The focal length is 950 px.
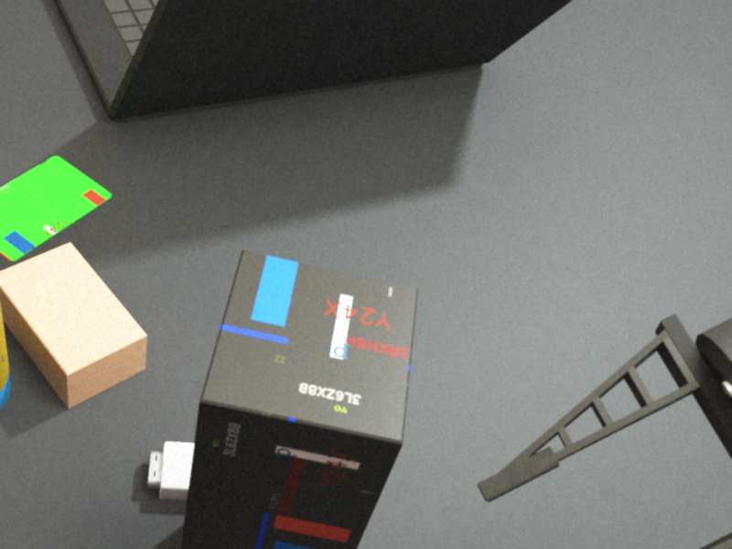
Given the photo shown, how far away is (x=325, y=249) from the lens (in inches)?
25.63

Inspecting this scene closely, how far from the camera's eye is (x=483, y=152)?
75.4cm

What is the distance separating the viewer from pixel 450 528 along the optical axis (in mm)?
530

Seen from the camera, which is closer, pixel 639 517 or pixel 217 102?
pixel 639 517

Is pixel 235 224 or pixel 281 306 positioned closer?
pixel 281 306

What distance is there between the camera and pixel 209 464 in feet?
1.10

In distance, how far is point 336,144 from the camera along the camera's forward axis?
28.55 inches

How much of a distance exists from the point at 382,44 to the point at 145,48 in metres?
0.19

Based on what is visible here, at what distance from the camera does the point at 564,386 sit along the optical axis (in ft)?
2.01

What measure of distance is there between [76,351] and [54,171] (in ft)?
0.59

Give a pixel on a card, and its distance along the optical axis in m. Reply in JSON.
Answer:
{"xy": [44, 205], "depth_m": 0.625}

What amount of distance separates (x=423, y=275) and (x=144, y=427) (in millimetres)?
220

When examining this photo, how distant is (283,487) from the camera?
34.2 centimetres

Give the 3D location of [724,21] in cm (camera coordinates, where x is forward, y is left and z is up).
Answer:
(97.2, -36.7, 25.9)

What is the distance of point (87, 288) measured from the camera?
21.49 inches

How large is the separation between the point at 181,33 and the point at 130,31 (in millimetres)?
206

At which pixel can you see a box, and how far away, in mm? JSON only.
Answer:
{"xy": [299, 408], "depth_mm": 313}

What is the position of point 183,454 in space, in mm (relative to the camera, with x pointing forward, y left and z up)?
(512, 98, -97)

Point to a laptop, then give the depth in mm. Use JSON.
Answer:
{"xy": [279, 47], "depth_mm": 632}

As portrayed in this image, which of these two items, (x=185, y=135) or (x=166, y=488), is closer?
(x=166, y=488)
